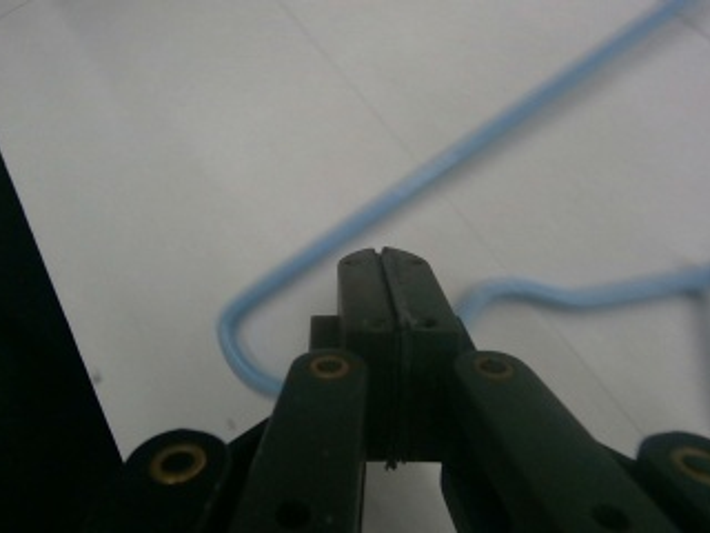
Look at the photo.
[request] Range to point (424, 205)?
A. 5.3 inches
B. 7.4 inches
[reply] A
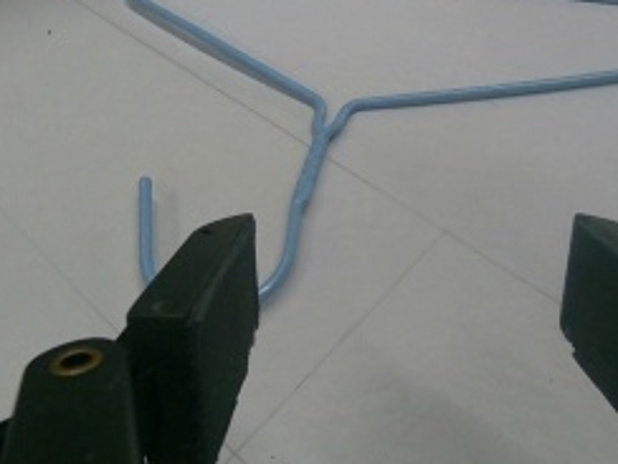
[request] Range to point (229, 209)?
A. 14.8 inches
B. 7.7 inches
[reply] B
